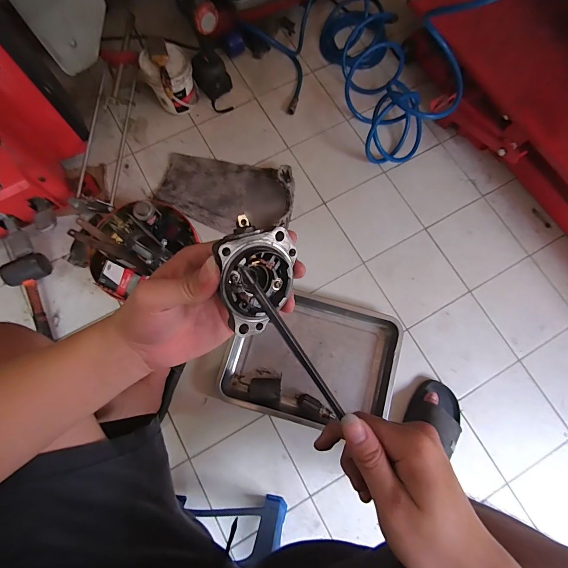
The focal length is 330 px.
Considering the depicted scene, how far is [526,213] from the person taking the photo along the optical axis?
0.896 meters

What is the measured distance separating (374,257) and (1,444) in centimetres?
77.7

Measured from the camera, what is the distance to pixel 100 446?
0.370m

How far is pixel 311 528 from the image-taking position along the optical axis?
0.702 metres

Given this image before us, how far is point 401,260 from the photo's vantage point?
855 mm

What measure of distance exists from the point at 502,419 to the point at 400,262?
44.0cm

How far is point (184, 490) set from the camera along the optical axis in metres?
0.710

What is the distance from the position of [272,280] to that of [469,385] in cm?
74.6

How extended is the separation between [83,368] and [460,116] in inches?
40.22

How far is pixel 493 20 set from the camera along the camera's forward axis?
2.841 feet

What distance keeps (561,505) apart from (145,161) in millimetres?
1351

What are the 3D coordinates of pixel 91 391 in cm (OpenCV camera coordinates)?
(-15.1, 8.5, 25.7)

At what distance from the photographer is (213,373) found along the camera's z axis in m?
0.770

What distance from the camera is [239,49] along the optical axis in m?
0.993

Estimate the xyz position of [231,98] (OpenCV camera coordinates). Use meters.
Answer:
(-0.154, -0.546, 0.963)

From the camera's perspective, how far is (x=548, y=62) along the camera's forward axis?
0.825m

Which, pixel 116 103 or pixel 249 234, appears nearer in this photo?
pixel 249 234

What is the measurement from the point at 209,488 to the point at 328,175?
0.828 meters

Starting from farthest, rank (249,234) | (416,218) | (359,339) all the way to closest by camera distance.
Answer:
(416,218), (359,339), (249,234)

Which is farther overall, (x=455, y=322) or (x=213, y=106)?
(x=213, y=106)

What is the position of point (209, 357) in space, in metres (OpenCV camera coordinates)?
(-0.177, 0.174, 0.775)

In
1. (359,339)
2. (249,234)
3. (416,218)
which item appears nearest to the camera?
(249,234)

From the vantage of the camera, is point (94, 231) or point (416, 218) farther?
point (416, 218)
